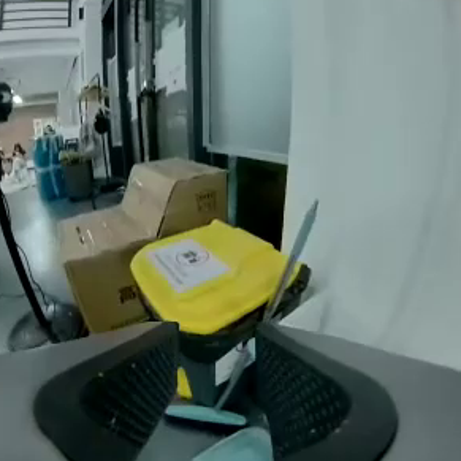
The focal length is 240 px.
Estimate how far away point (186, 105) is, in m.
1.474
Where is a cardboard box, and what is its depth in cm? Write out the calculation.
Position in the image: (171, 195)
Edges: (73, 295), (225, 176)
Size in pixels = √((225 - 73)² + (295 - 176)²) = 193 px
Physical size ≈ 76.5 cm
Distance from the camera = focal length × physical size / size in pixels = 240 × 76.5 / 193 = 95.1 cm
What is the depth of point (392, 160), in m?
0.399
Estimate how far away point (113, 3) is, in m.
2.206
